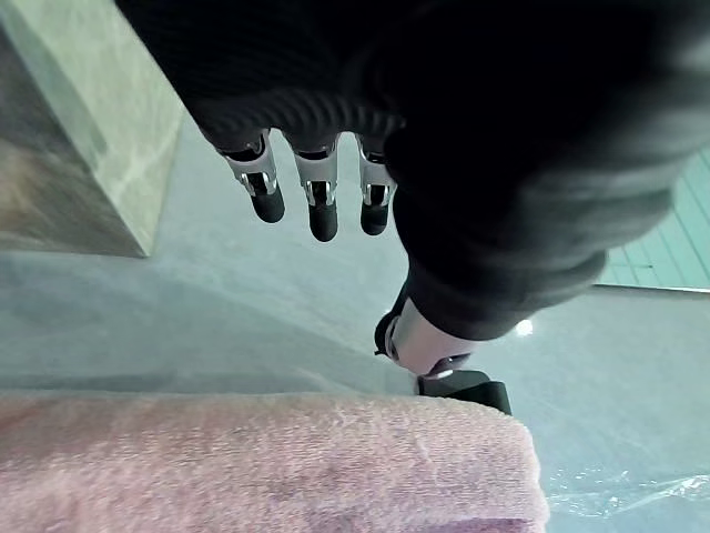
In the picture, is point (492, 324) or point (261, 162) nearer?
point (492, 324)

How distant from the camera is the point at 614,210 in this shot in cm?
5.8

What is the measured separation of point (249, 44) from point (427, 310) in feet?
0.273

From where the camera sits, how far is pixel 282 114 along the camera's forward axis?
0.263ft

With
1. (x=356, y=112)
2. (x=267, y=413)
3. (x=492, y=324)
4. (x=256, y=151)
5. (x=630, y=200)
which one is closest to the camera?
(x=630, y=200)

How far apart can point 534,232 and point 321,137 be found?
5.9 cm

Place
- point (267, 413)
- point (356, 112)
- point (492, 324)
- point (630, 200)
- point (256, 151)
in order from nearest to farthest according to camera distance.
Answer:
point (630, 200)
point (356, 112)
point (492, 324)
point (256, 151)
point (267, 413)

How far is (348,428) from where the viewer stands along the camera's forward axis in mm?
163

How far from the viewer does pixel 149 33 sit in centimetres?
6.4

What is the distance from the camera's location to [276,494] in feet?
0.488

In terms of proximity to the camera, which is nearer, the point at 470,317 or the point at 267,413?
the point at 470,317

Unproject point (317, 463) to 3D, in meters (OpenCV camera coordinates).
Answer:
(-0.021, 0.084, 0.154)

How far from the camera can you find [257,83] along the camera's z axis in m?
0.071

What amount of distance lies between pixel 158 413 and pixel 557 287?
0.175m

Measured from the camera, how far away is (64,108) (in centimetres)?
16.5

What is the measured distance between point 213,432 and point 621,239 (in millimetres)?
169

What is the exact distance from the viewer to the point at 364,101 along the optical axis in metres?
0.070

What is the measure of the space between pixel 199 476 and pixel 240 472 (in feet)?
0.057

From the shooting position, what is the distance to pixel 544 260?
0.070 metres

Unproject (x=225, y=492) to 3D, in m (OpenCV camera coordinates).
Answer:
(-0.060, 0.093, 0.147)

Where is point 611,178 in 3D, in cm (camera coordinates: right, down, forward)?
(3.8, -1.5, 5.2)

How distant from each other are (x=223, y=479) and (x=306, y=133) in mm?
146

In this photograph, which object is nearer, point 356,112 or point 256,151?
point 356,112
